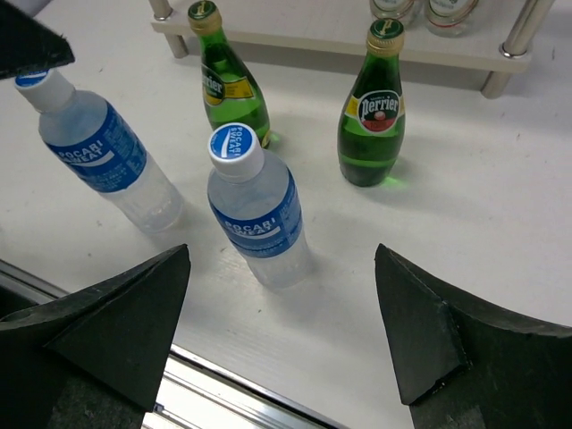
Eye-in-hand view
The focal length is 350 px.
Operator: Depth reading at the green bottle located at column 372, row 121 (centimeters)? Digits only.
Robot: 31.7
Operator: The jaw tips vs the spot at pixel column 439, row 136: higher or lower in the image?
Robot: lower
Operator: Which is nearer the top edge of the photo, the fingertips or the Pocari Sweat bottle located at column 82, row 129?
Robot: the Pocari Sweat bottle located at column 82, row 129
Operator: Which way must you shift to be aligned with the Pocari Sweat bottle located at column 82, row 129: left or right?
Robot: left
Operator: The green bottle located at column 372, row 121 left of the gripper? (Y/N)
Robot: N
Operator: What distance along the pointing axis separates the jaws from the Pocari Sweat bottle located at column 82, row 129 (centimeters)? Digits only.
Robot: 14.3
